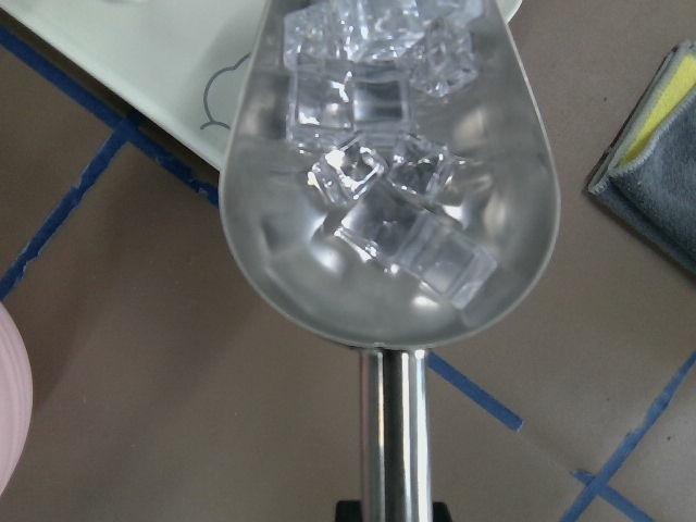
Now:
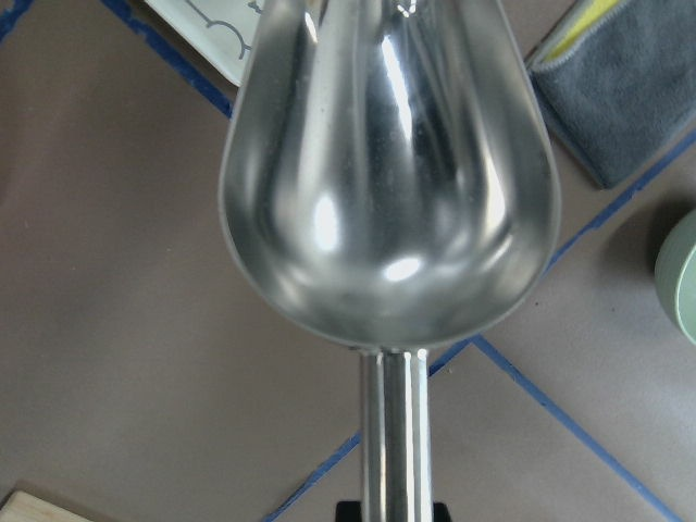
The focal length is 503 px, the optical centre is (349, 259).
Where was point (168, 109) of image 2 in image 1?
[230, 263]
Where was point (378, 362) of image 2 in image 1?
moved
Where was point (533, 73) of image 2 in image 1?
[610, 178]
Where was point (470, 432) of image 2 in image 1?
out of view
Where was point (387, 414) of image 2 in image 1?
moved
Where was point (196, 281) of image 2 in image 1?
[266, 449]
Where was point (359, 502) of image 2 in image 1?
on the gripper
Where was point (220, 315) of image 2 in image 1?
[295, 489]
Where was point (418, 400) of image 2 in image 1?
moved
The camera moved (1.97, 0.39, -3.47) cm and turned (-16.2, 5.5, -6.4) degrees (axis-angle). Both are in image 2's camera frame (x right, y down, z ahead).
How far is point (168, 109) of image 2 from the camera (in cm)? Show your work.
In image 1: (230, 263)
Lens distortion: small
With the camera's turn undone = (230, 263) rotated by (16.2, -5.5, 6.4) degrees = (180, 98)
Disparity in x = 180 - 168 = 12 px
Pixels from centre = 180 - 349 = -169 px
Depth = (focal length * move right - pixels from centre * move ahead) / disparity = (503 * 1.97 - (-169) * (-3.47)) / 12 = (990.91 - 586.43) / 12 = 404.48 / 12 = 33.7 cm
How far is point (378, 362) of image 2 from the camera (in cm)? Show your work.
In image 1: it moved, so can't triangulate
Depth: about 13.0 cm
